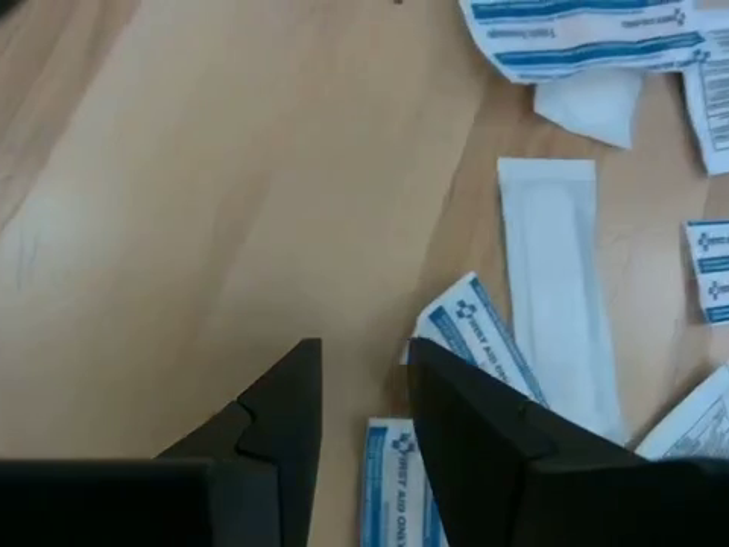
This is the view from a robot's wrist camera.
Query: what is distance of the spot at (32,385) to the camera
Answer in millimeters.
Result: The spot at (32,385) sits 87 millimeters from the camera.
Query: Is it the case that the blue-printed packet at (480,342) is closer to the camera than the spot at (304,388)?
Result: No
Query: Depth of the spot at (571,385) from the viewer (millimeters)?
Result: The distance from the camera to the spot at (571,385) is 117 millimeters.
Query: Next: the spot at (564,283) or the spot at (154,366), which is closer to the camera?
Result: Measured from the camera, the closer of the spot at (564,283) and the spot at (154,366) is the spot at (154,366).
